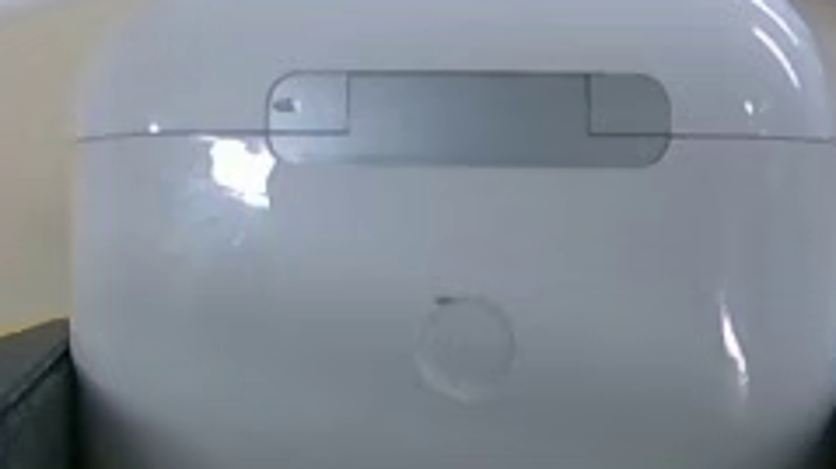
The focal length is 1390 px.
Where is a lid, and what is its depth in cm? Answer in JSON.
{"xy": [470, 50], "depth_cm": 8.9}
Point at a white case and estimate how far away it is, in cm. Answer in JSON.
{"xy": [463, 313], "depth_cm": 8.7}
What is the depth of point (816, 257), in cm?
8.9
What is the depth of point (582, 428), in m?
0.09
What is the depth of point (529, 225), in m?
0.09
